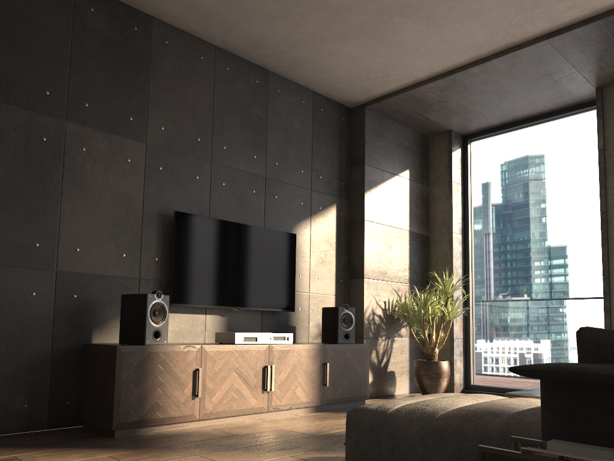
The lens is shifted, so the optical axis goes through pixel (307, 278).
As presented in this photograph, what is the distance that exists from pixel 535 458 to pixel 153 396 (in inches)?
99.9

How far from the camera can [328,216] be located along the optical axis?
5.36 m

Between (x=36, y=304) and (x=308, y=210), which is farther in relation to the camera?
(x=308, y=210)

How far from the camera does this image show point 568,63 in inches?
181

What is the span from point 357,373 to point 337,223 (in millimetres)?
1589

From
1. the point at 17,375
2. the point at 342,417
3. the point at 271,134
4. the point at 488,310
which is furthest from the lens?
the point at 488,310

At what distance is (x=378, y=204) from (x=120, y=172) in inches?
109

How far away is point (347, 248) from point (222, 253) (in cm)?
165

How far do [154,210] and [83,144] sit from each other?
666mm

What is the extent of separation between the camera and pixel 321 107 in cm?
537

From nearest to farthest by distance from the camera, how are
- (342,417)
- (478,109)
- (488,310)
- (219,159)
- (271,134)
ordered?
(342,417) < (219,159) < (271,134) < (478,109) < (488,310)

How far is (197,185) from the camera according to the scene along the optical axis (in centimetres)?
428

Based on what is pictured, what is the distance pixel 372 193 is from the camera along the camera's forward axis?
556 centimetres

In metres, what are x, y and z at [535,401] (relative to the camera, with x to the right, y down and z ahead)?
(0.97, 0.52, 2.25)

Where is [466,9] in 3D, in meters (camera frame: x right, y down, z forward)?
(1.19, -2.00, 3.94)

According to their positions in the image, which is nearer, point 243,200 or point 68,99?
point 68,99

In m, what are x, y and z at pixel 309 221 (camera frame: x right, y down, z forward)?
(0.02, -0.56, 5.15)

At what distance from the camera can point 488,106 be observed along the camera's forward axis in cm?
549

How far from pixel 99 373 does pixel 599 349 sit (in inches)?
111

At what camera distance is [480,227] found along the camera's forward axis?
6.10 meters

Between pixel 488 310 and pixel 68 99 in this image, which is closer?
pixel 68 99

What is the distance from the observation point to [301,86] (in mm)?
5190

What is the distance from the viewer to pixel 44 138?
3.47 meters
